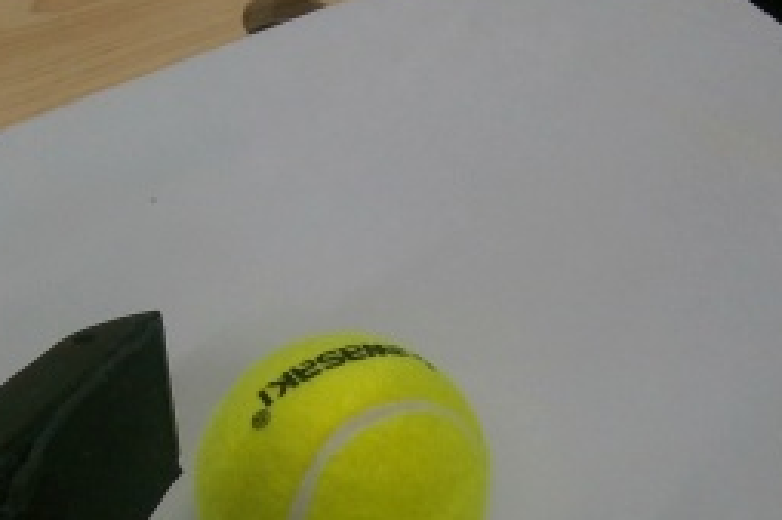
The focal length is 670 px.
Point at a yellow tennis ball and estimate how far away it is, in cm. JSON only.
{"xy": [343, 484], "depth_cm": 12.7}
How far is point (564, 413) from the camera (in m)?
0.22
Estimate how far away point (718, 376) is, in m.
0.25
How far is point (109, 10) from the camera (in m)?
0.29
